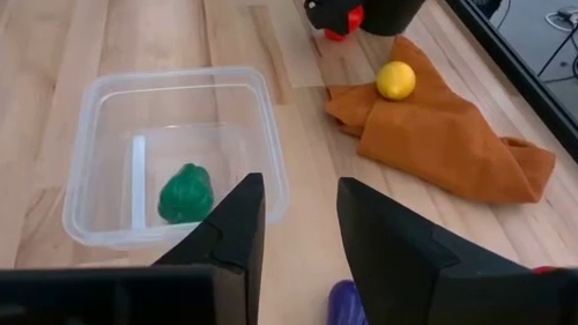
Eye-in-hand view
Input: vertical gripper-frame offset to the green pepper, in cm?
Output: down: 10.9
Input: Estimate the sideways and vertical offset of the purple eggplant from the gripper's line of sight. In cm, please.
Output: right: 5.3 / down: 17.3
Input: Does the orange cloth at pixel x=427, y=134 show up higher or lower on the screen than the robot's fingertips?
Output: Higher.
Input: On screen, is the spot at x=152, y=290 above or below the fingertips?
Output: Below.
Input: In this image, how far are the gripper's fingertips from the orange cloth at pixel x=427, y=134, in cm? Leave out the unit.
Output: 31.5
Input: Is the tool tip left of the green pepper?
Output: Nope.
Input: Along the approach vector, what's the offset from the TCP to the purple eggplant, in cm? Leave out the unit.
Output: 11.6
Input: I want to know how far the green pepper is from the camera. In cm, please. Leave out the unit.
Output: 30.7
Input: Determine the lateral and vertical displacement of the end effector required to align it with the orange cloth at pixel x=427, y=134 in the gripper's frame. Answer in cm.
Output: right: 15.7 / down: 8.4
